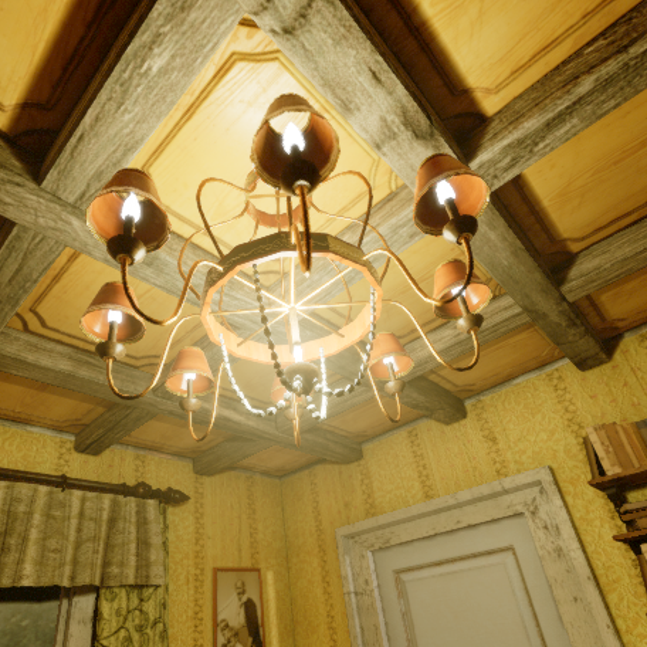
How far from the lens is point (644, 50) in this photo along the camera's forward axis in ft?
3.95

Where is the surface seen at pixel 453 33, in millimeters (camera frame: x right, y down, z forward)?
(314, -705, 1211)

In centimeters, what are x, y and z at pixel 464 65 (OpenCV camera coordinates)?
(36, -66, 128)

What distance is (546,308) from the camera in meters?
2.04

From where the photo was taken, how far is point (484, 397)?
292cm

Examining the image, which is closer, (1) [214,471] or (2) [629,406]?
(2) [629,406]

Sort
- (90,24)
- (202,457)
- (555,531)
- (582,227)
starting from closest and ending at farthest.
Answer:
(90,24) < (582,227) < (555,531) < (202,457)

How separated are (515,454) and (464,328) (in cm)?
181

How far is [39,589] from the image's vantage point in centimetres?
218

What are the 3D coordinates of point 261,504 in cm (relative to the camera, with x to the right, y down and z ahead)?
(-50, 146, 350)

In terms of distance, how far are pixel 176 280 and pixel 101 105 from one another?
60 cm

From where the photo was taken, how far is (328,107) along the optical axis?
1.30 meters

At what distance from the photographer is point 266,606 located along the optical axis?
3.06 meters

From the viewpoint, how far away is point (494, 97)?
136 centimetres

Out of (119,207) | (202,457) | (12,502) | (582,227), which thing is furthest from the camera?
(202,457)

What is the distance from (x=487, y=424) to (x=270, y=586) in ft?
6.41

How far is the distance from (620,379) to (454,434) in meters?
0.96

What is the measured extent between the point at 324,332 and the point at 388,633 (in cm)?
210

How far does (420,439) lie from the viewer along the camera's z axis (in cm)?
309

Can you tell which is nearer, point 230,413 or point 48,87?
point 48,87

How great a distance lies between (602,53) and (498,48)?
252mm

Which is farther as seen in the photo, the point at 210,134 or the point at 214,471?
the point at 214,471

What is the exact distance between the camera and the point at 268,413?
1050 millimetres
